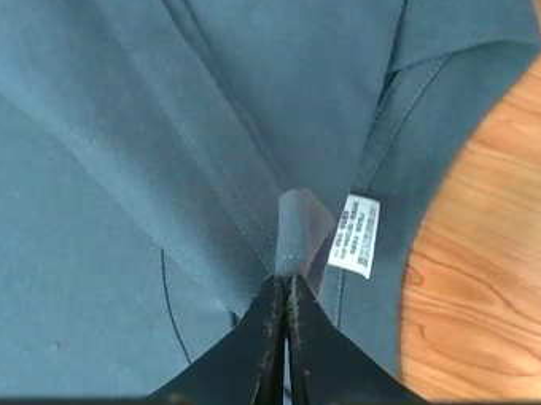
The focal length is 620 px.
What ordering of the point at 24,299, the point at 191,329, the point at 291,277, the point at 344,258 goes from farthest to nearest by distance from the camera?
the point at 24,299 > the point at 191,329 > the point at 344,258 > the point at 291,277

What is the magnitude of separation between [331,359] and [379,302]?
13.4cm

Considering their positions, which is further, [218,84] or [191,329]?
[191,329]

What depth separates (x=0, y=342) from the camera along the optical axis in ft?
0.906

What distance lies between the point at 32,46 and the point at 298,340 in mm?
160

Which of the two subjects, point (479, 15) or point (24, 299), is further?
point (24, 299)

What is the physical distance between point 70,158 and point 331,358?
0.187 metres

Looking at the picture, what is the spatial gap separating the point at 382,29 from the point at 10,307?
0.195m

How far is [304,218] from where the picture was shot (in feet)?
0.541

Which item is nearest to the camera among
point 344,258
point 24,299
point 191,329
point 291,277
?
point 291,277

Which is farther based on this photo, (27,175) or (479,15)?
(27,175)

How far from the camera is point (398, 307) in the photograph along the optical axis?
222mm

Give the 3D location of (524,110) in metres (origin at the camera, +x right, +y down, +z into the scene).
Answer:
(0.084, -0.031, 0.201)

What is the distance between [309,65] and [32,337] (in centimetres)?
16.8

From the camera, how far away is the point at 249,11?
0.707 ft

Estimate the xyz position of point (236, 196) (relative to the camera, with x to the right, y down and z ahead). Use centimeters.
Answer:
(-1.2, -0.2, 21.5)

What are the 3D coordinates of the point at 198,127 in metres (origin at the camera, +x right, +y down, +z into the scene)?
(-0.025, -0.026, 0.216)

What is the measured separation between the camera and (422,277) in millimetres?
219

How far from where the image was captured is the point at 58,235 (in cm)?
25.9

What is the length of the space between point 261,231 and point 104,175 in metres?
0.057

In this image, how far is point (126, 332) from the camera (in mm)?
257

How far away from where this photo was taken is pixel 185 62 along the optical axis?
0.714ft

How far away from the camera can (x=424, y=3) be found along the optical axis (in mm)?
198
